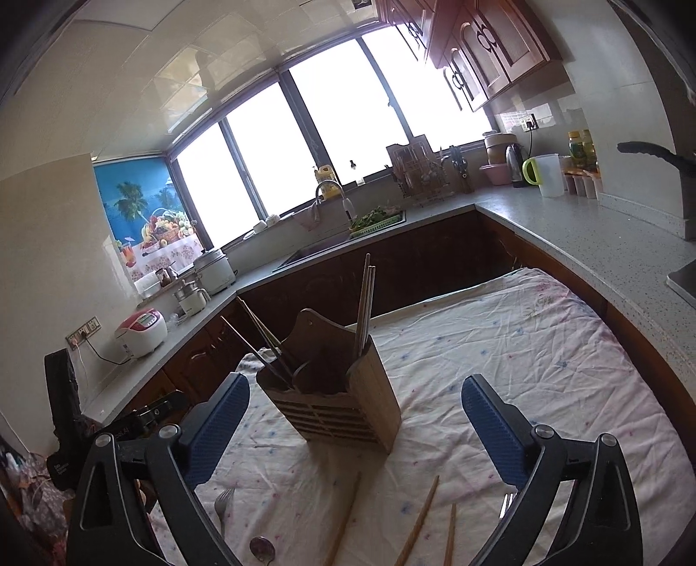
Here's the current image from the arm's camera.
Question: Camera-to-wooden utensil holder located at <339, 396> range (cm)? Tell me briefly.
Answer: Approximately 26.4 cm.

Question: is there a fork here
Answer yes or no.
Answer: Yes.

